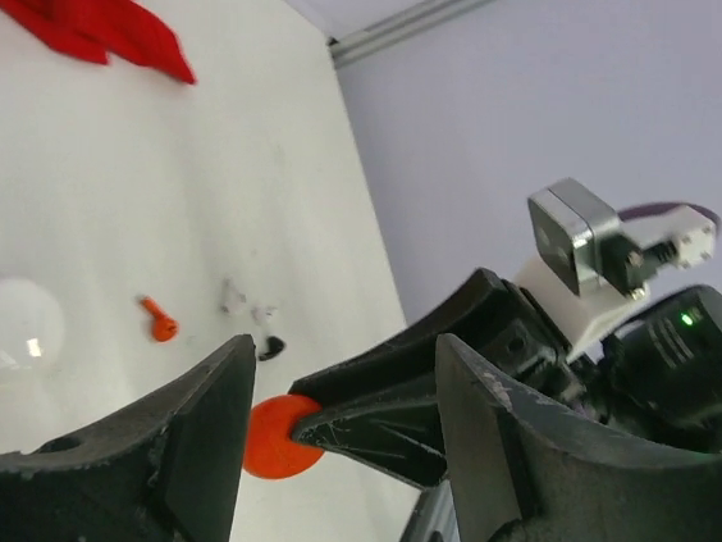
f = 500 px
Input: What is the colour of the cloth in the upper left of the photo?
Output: It is red.
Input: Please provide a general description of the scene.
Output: The view looks down at a pale work surface, with dark gripper fingers in the foreground. Another robotic gripper reaches in from the right towards a rounded object, while several small items and a piece of cloth lie on the surface. A plain wall is visible in the background.
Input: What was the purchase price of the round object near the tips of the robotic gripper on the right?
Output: The price of that object cannot be determined from the photo.
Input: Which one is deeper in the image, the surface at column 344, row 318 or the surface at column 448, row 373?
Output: the surface at column 344, row 318
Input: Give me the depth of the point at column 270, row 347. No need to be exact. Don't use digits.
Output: forty-three centimetres
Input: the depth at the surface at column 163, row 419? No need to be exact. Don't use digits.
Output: eight centimetres
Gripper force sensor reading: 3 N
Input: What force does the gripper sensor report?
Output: The gripper sensor reports a force of 3 N.
